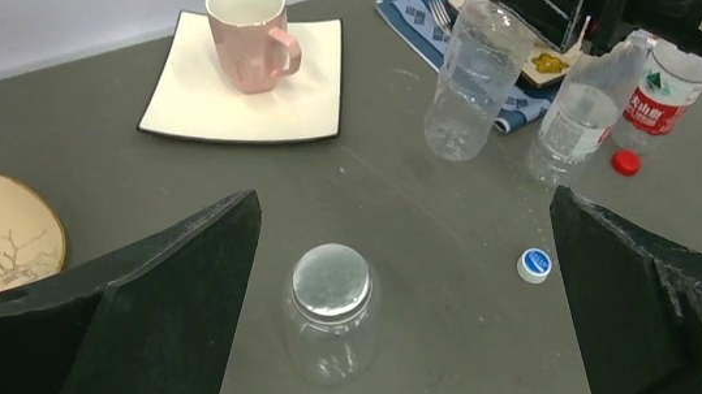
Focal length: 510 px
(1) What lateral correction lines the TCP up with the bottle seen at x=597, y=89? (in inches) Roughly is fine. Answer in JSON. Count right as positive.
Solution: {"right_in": 7}
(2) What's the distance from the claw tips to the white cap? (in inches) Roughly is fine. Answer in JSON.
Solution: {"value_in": 15}
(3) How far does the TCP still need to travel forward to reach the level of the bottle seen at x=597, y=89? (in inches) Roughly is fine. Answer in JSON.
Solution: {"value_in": 10}
